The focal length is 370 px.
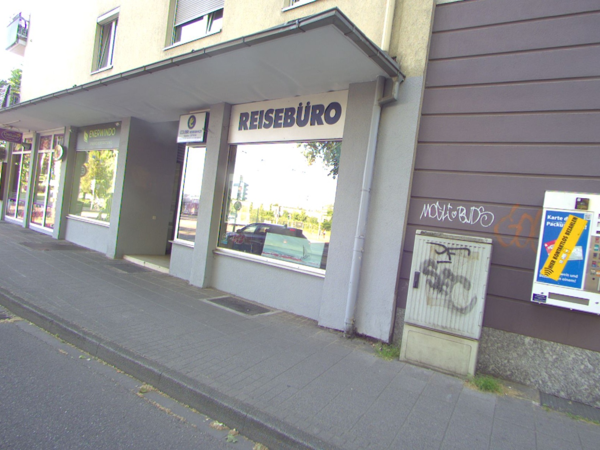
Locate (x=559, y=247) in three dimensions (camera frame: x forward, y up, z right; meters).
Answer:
(3.27, -0.20, 2.41)

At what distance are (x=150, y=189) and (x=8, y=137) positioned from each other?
273 inches

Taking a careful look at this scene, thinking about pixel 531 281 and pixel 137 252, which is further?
pixel 137 252

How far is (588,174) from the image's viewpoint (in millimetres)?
3399

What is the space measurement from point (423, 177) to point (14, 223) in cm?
1552

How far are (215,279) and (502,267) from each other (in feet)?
15.3

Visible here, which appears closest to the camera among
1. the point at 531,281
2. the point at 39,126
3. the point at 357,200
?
the point at 531,281

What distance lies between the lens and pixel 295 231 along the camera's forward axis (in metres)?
10.2

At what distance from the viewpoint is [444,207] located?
4075 millimetres

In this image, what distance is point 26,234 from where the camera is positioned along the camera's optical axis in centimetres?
1166

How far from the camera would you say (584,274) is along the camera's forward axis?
3160 millimetres

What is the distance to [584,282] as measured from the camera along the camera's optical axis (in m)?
3.15

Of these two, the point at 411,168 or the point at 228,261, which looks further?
the point at 228,261

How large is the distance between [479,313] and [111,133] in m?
9.41

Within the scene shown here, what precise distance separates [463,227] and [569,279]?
1.11m

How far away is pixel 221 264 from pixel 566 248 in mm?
5052

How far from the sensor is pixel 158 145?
30.5 feet

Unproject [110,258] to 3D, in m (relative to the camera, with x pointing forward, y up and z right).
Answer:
(8.85, -0.75, -4.36)

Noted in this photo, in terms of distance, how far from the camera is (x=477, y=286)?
3.56 meters

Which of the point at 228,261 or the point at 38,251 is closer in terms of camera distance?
the point at 228,261

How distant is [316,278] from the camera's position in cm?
520

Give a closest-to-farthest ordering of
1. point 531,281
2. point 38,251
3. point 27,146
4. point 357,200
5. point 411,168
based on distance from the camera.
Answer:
1. point 531,281
2. point 411,168
3. point 357,200
4. point 38,251
5. point 27,146

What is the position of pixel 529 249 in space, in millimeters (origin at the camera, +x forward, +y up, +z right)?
(3635, -243, 2345)
